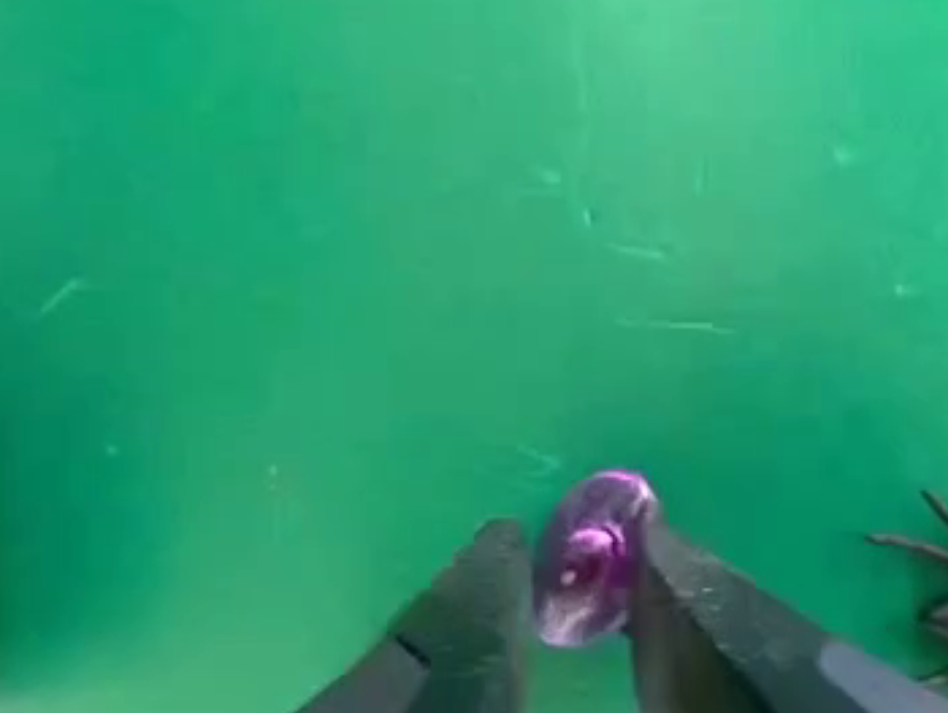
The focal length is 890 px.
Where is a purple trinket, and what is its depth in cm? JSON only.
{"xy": [591, 538], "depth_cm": 10.9}
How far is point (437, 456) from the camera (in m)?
0.118
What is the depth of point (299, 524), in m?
0.123
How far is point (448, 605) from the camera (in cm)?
8.1
